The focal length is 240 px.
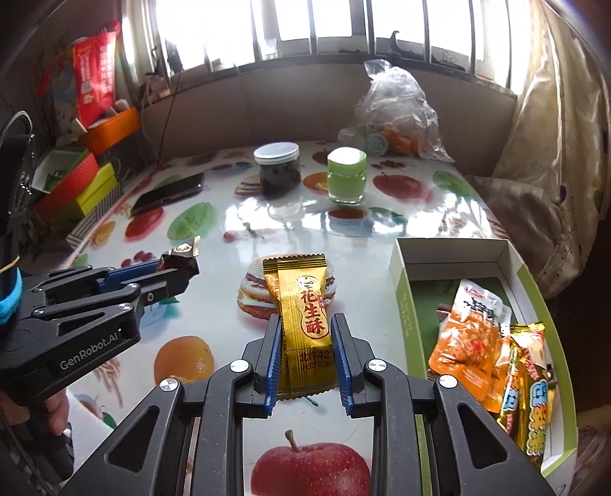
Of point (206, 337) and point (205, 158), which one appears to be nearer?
point (206, 337)

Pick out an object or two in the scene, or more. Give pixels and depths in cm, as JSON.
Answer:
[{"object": "gold peanut crisp packet", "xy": [304, 317], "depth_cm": 11.2}]

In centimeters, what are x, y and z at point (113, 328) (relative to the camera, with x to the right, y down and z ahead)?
(-8.1, 2.9, 7.2)

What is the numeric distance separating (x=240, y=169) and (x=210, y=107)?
0.262m

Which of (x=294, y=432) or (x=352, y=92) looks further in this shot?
(x=352, y=92)

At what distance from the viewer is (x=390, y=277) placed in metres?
0.219

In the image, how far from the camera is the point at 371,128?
40.4 centimetres

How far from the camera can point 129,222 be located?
1.157 feet

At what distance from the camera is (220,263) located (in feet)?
0.833

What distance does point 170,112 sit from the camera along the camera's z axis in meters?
0.486

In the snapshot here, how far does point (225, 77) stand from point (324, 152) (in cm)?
34.1

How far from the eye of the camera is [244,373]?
0.234 ft

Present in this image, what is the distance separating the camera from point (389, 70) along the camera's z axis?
0.306 m

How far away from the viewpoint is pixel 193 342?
188mm

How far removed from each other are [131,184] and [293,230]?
0.541 meters

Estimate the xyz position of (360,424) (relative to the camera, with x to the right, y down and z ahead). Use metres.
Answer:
(0.040, 0.117, 0.133)

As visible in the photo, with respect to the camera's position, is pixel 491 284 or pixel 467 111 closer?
pixel 491 284

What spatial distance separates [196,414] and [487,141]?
768 mm
